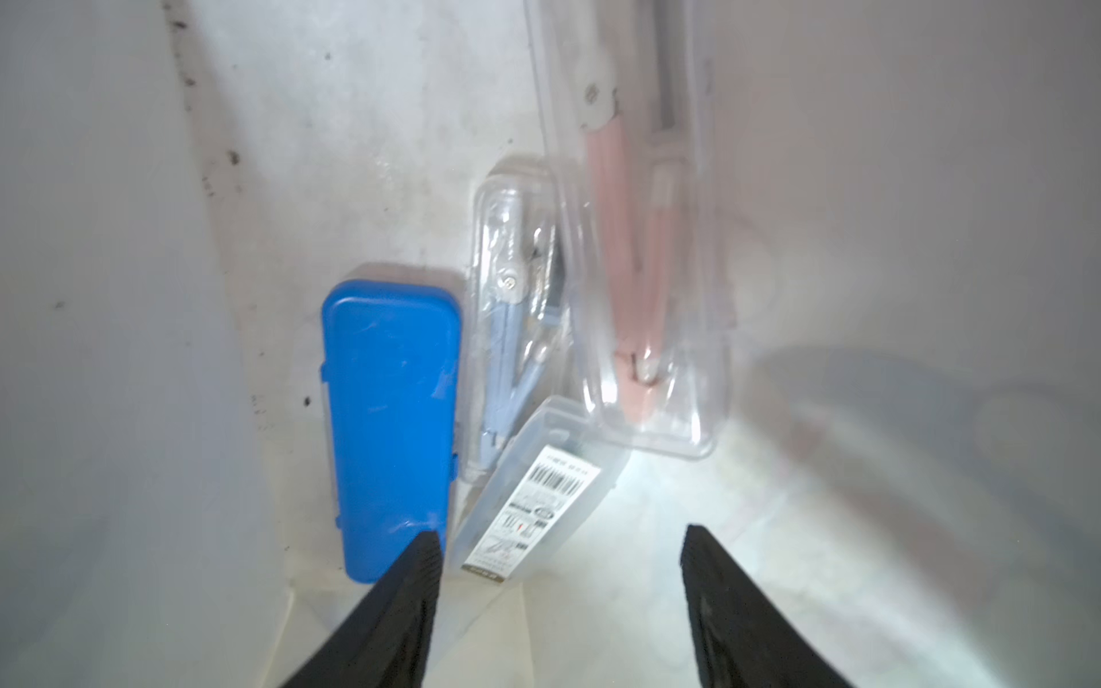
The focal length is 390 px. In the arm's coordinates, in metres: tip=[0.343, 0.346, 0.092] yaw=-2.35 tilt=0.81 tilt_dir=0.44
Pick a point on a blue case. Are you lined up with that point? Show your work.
Blue case: at (391, 328)
Where the gripper would land, going straight down: (699, 445)
Error right in the picture ≈ -0.094 m
Error up in the picture ≈ 0.042 m
Picture right, in the arm's axes = (cos(yaw), sin(yaw)) = (cos(-2.35), sin(-2.35)) = (-0.703, -0.711)
Picture up, in the arm's axes = (-sin(yaw), cos(yaw)) = (0.711, -0.703)
Move = error right · picture right + error up · picture up = -0.094 · (-0.703, -0.711) + 0.042 · (0.711, -0.703) = (0.096, 0.037) m
Target = tip + move = (0.343, 0.346) + (0.096, 0.037) = (0.439, 0.383) m
Distance to move = √(0.096² + 0.037²) = 0.103 m
Lined up (within 0.02 m)? 0.103 ≥ 0.02, so no
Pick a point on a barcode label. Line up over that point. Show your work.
Barcode label: at (552, 491)
Where the gripper would land, going straight down: (699, 445)
Error right in the picture ≈ -0.055 m
Error up in the picture ≈ -0.032 m
Picture right, in the arm's axes = (cos(yaw), sin(yaw)) = (cos(-2.35), sin(-2.35)) = (-0.703, -0.711)
Picture up, in the arm's axes = (-sin(yaw), cos(yaw)) = (0.711, -0.703)
Move = error right · picture right + error up · picture up = -0.055 · (-0.703, -0.711) + (-0.032) · (0.711, -0.703) = (0.016, 0.062) m
Target = tip + move = (0.343, 0.346) + (0.016, 0.062) = (0.359, 0.408) m
Distance to move = √(0.016² + 0.062²) = 0.064 m
Lined up already (within 0.02 m)? 0.064 ≥ 0.02, so no
